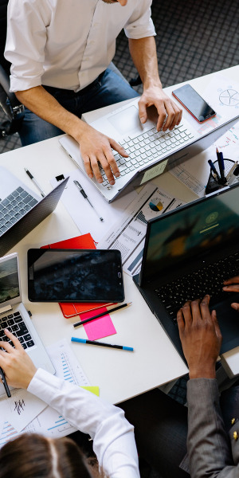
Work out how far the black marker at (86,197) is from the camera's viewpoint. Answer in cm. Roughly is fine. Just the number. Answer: 169
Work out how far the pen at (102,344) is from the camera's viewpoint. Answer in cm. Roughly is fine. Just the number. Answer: 153
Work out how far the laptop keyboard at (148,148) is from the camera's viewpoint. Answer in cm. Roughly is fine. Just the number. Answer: 171
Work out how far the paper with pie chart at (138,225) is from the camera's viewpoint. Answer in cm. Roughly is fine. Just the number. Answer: 168
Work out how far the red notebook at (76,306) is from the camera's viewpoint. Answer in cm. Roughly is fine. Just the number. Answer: 157
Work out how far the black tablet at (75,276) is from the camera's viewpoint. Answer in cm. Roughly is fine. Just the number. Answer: 159
